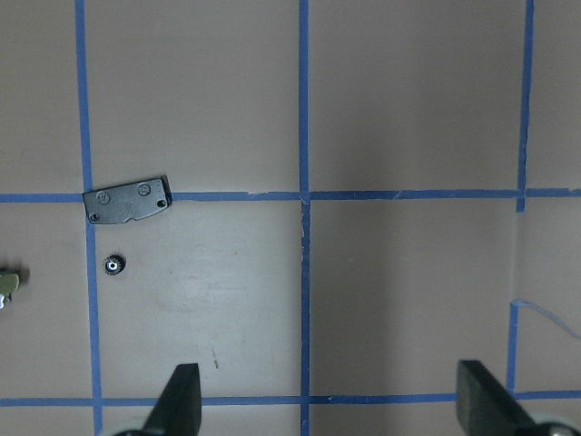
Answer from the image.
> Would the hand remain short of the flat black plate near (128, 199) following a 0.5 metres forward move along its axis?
no
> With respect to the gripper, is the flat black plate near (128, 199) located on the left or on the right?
left
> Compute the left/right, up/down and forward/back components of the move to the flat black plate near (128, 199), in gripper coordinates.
left: 0.193 metres, up: 0.045 metres, forward: 0.302 metres
